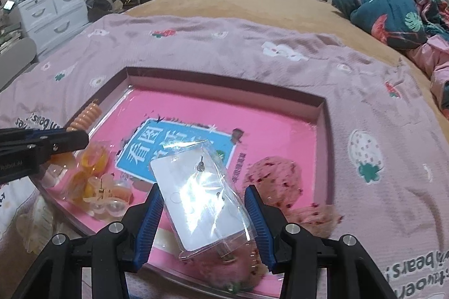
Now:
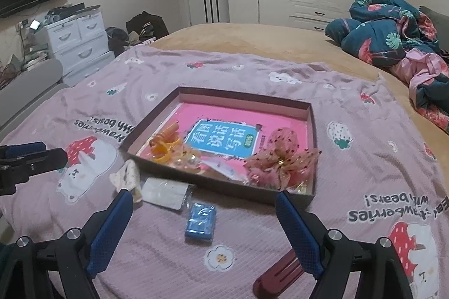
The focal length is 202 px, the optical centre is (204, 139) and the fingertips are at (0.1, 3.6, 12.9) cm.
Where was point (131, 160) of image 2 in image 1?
[40, 196]
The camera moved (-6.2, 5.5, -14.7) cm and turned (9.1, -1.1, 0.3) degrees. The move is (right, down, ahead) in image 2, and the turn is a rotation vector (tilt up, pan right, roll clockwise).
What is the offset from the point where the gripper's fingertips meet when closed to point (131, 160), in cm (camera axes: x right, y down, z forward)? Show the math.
Match in image 1: (40, 196)
Lens distortion: too large to triangulate
Estimated depth ≈ 29.9 cm
Right of the camera ≈ -11.4 cm
Down from the camera ≈ 3.2 cm
From the fingertips = (right, down, depth) - fingertips = (-11.4, 3.2, 29.9) - (0.1, 3.6, 12.9) = (-11.5, -0.4, 17.0) cm
Is that point where the fingertips would close? no
